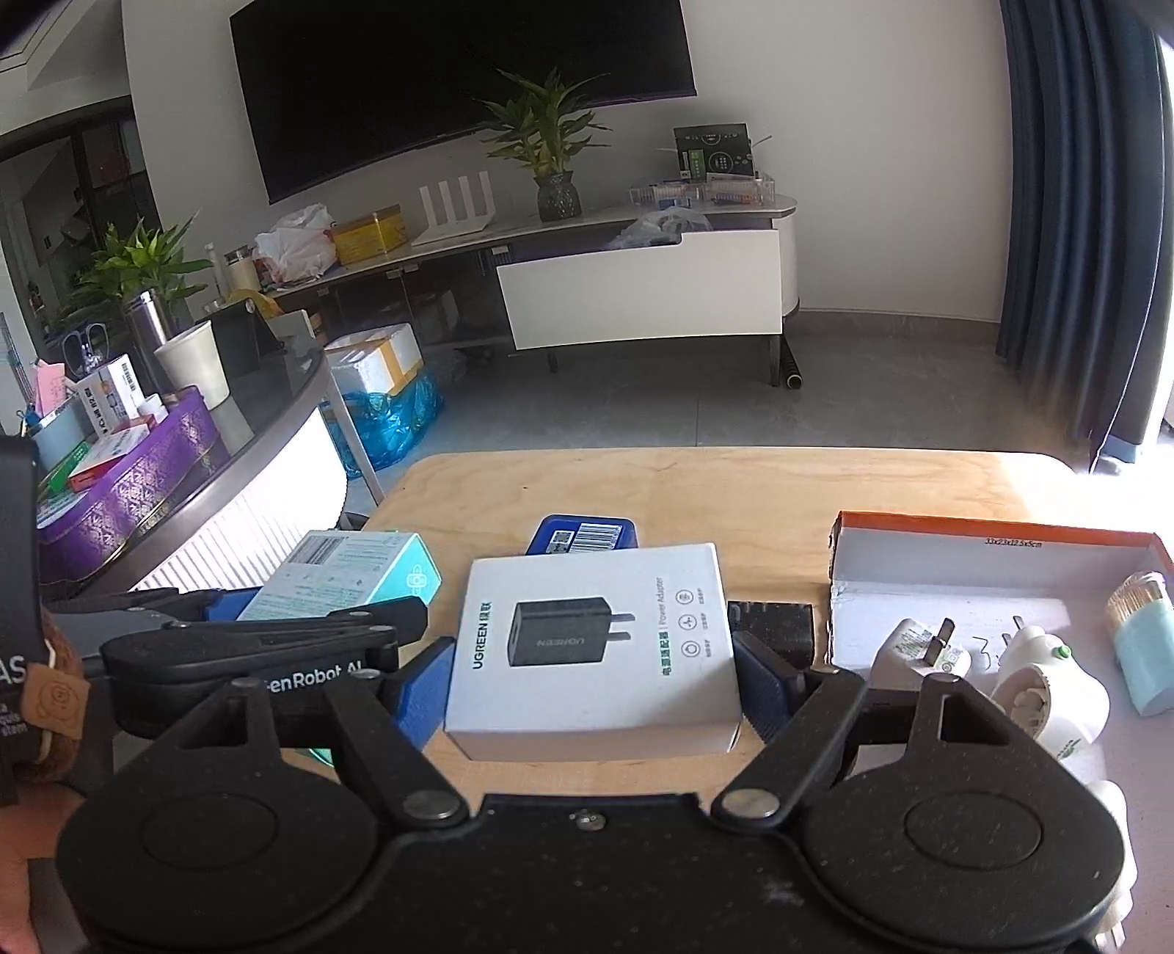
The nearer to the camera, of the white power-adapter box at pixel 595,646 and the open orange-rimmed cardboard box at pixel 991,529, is the white power-adapter box.
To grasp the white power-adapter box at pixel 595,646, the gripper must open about 61 mm.
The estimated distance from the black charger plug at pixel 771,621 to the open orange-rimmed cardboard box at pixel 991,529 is 133 mm.
